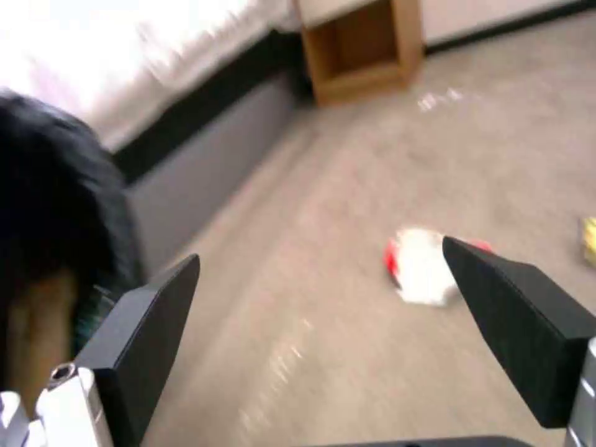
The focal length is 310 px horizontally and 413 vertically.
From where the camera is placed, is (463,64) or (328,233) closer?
(328,233)

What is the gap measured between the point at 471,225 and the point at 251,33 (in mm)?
854

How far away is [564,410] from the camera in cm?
7.8

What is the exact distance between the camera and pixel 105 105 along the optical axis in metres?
0.679

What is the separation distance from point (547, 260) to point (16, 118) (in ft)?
2.067

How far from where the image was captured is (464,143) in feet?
2.482

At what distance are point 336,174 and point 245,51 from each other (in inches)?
20.11

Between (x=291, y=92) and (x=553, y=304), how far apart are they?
55.58 inches

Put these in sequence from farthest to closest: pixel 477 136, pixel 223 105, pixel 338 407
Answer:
pixel 223 105, pixel 477 136, pixel 338 407

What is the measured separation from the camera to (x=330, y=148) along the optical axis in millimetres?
1034

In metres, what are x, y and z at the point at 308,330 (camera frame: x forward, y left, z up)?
(0.514, -0.018, -0.139)

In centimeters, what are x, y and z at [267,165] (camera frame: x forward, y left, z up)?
(112.9, 11.3, 15.0)

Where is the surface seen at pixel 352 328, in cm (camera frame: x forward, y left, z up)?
(48.5, -8.7, -12.9)

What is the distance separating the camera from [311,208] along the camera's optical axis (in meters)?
0.804

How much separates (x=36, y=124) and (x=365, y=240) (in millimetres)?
528

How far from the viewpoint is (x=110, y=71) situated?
26.97 inches

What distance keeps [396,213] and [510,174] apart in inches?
9.03

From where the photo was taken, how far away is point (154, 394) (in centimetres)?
9.2

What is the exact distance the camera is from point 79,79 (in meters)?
0.637

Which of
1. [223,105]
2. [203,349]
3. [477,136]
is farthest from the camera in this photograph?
[223,105]

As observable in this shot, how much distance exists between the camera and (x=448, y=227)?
569 millimetres

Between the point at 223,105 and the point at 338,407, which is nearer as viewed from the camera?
the point at 338,407

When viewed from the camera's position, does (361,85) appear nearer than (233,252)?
No
